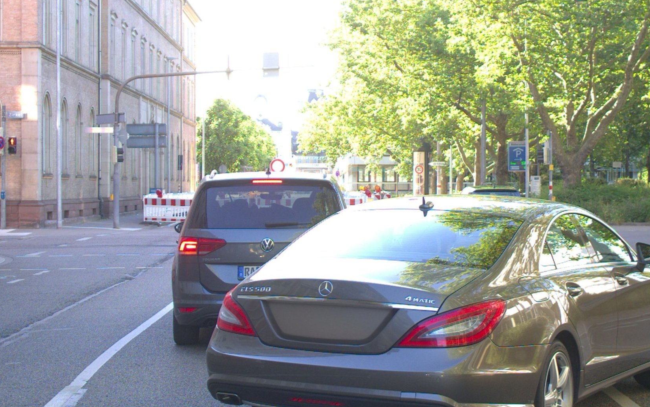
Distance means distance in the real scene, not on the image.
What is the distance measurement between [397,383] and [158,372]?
5.00 meters

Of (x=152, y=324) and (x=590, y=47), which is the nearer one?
(x=152, y=324)

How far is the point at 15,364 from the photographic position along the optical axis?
38.4 feet

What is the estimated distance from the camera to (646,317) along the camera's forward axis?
8719 millimetres

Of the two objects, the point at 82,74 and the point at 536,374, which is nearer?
the point at 536,374

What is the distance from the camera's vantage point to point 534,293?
23.8 ft

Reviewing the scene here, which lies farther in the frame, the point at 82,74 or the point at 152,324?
the point at 82,74

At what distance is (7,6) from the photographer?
147ft

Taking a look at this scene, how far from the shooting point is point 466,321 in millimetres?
6724

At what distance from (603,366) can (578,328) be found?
19.3 inches

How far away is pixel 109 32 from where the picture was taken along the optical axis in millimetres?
56143

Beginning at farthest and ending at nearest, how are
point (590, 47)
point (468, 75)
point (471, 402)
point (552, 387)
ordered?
point (468, 75), point (590, 47), point (552, 387), point (471, 402)

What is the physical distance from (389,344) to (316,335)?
432 mm

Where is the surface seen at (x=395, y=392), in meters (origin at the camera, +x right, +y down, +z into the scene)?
(0.34, 0.92, 6.65)

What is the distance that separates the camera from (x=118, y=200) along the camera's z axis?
56.6 m

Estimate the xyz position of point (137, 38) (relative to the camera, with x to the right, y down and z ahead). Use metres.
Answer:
(-8.67, -7.58, 62.62)

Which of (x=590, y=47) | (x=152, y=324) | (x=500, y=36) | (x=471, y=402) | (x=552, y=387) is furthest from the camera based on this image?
(x=500, y=36)

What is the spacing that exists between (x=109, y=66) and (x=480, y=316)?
50611 mm

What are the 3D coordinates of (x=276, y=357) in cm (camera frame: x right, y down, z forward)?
(-25, 79, 699)

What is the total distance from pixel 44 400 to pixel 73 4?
132 feet

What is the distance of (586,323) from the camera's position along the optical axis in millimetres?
7704

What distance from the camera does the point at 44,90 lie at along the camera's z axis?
44.2 meters

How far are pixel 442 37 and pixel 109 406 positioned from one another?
5701 centimetres
